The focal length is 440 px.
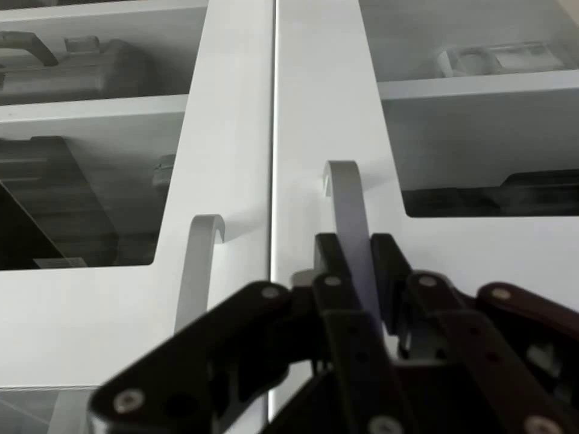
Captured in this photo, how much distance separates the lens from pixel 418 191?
49.1cm

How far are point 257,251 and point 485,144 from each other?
0.31 m

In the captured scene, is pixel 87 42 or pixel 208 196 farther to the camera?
pixel 87 42

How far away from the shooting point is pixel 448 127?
0.42m

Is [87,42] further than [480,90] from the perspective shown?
Yes

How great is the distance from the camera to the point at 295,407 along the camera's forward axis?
8.4 centimetres

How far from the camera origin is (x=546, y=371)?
0.11 meters

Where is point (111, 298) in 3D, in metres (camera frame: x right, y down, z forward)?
(-0.090, 0.041, 0.219)

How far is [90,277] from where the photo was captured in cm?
22.8

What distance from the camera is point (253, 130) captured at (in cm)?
28.7

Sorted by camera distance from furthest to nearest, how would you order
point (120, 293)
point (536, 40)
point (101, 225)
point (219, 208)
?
point (536, 40)
point (101, 225)
point (219, 208)
point (120, 293)

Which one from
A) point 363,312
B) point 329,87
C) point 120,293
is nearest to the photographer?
point 363,312

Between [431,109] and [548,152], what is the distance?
0.14 metres

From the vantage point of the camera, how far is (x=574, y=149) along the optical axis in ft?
1.45

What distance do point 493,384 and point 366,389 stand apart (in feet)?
0.08

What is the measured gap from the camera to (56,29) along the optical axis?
0.55 meters

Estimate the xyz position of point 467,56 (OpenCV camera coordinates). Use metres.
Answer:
(0.233, -0.210, 0.590)

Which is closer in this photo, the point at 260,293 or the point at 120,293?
the point at 260,293

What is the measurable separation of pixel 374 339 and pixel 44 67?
0.58m

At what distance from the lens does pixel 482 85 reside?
40.1cm

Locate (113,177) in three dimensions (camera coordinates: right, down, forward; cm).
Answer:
(-19.1, -4.3, 47.3)

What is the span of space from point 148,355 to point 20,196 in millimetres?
450

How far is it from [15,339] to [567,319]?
0.23m
